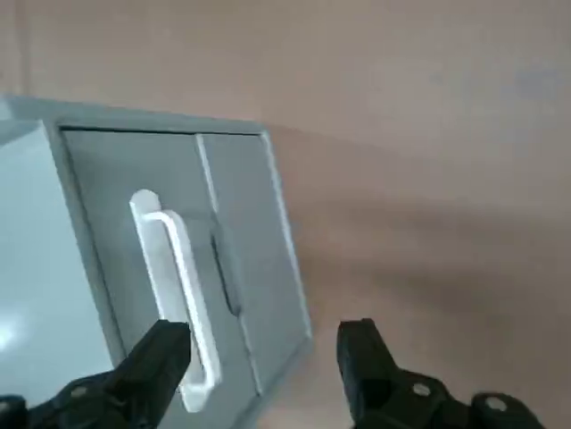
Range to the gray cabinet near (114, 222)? Around 276 millimetres.
